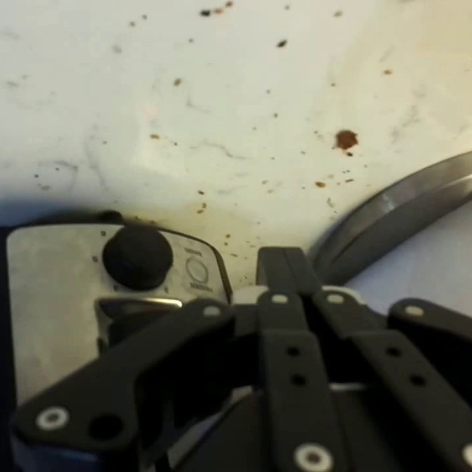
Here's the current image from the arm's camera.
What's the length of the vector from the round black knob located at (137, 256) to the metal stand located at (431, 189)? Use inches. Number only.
6.9
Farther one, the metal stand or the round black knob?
metal stand
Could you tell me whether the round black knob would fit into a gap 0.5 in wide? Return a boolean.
False
